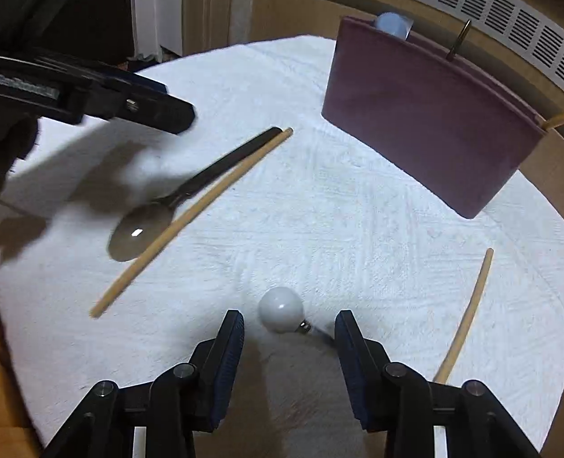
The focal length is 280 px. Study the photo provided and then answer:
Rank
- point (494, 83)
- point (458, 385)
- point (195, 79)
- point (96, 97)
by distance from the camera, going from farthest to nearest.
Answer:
point (195, 79) → point (494, 83) → point (458, 385) → point (96, 97)

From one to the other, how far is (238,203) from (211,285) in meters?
0.060

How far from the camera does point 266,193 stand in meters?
0.188

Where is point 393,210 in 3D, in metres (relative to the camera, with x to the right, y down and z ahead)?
(0.082, -0.014, 0.193)

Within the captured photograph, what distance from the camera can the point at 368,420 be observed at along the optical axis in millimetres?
62

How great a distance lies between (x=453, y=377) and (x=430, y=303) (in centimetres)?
4.9

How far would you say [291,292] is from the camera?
145 mm

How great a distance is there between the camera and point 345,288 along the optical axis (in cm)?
15.2

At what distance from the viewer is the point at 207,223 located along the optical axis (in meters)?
0.167

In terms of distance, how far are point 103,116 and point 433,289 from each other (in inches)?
8.20

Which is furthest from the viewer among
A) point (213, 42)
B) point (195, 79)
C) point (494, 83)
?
point (213, 42)

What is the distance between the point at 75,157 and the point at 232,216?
0.167 meters

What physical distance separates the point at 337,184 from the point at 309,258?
0.069 metres

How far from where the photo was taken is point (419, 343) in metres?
0.134

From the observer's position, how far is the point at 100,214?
0.531ft

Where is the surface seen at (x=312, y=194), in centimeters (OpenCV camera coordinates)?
(2.1, -2.4, 19.2)

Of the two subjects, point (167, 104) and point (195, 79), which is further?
point (195, 79)

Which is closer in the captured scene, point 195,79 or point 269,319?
point 269,319

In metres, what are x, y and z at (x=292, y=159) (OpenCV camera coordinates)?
(0.008, -0.055, 0.213)

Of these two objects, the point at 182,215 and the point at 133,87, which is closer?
the point at 133,87

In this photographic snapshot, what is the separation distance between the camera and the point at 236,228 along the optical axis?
0.167 meters

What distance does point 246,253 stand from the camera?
0.158 meters

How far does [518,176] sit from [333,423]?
37.4cm
